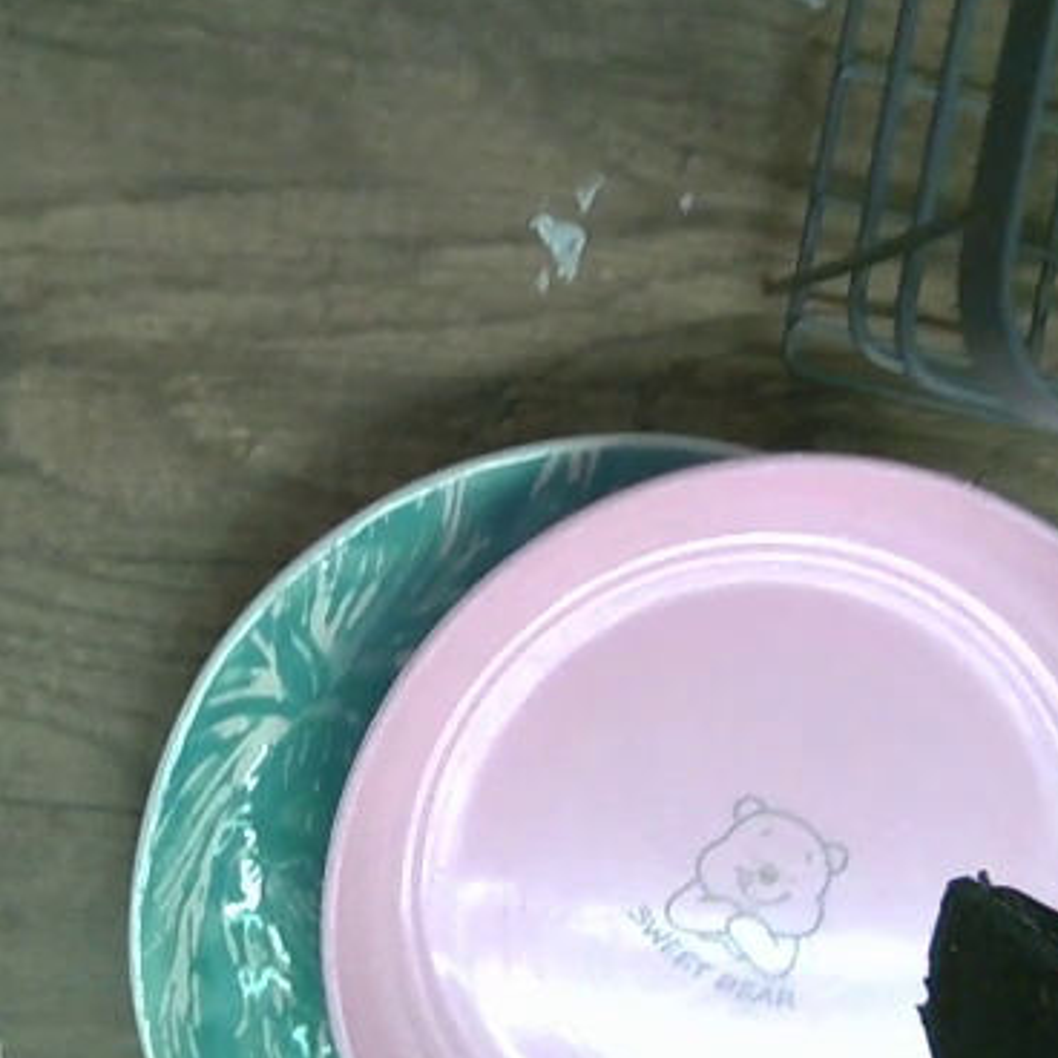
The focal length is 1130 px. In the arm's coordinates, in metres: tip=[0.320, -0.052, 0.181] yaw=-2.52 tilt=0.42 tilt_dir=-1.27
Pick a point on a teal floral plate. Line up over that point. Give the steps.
Teal floral plate: pixel (283, 702)
Going straight down, the gripper lands at: (310, 681)
Offset right in the picture ≈ -0.006 m
Offset up in the picture ≈ -0.005 m
Picture right, in the arm's axes = (cos(yaw), sin(yaw)) = (cos(-2.52), sin(-2.52)) = (-0.813, -0.582)
Picture up, in the arm's axes = (-sin(yaw), cos(yaw)) = (0.582, -0.813)
Move = offset right × picture right + offset up × picture up = -0.006 × (-0.813, -0.582) + (-0.005) × (0.582, -0.813) = (0.002, 0.008) m
Target = tip + move = (0.320, -0.052) + (0.002, 0.008) = (0.322, -0.044) m
Distance to move = √(0.002² + 0.008²) = 0.008 m
Lined up before moving (within 0.02 m)? 0.008 < 0.02, so yes
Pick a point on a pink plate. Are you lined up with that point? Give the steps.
Pink plate: pixel (671, 794)
Going straight down, the gripper lands at: (310, 681)
Offset right in the picture ≈ 0.081 m
Offset up in the picture ≈ -0.029 m
Picture right, in the arm's axes = (cos(yaw), sin(yaw)) = (cos(-2.52), sin(-2.52)) = (-0.813, -0.582)
Picture up, in the arm's axes = (-sin(yaw), cos(yaw)) = (0.582, -0.813)
Move = offset right × picture right + offset up × picture up = 0.081 × (-0.813, -0.582) + (-0.029) × (0.582, -0.813) = (-0.083, -0.024) m
Target = tip + move = (0.320, -0.052) + (-0.083, -0.024) = (0.237, -0.076) m
Distance to move = √((-0.083)² + (-0.024)²) = 0.086 m
Lined up (within 0.02 m)? 0.086 ≥ 0.02, so no
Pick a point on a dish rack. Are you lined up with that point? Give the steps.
Dish rack: pixel (1056, 222)
Going straight down, the gripper lands at: (310, 681)
Offset right in the picture ≈ 0.191 m
Offset up in the picture ≈ 0.107 m
Picture right, in the arm's axes = (cos(yaw), sin(yaw)) = (cos(-2.52), sin(-2.52)) = (-0.813, -0.582)
Picture up, in the arm's axes = (-sin(yaw), cos(yaw)) = (0.582, -0.813)
Move = offset right × picture right + offset up × picture up = 0.191 × (-0.813, -0.582) + 0.107 × (0.582, -0.813) = (-0.093, -0.198) m
Target = tip + move = (0.320, -0.052) + (-0.093, -0.198) = (0.227, -0.250) m
Distance to move = √((-0.093)² + (-0.198)²) = 0.219 m
Lined up (within 0.02 m)? 0.219 ≥ 0.02, so no
